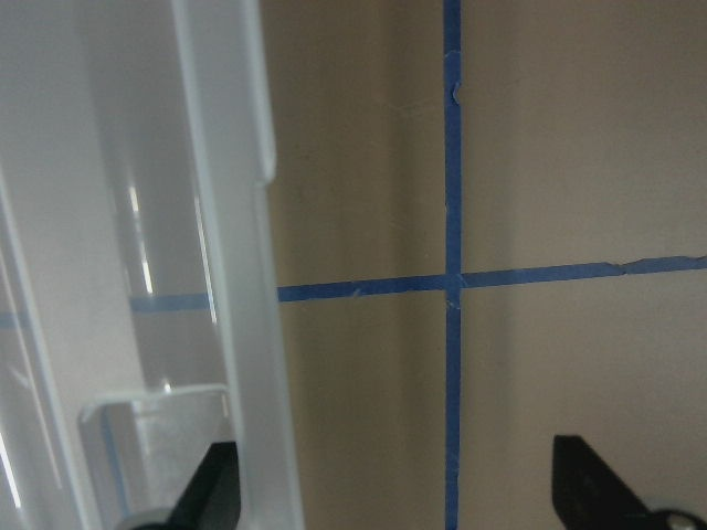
The z-distance from the camera to the spot at pixel (x=238, y=52) is 27.9 cm.
The distance between the lens and the spot at pixel (x=29, y=469) is 33.0 cm.
The camera's distance to the spot at pixel (x=422, y=428) comes out to 35.3 cm.
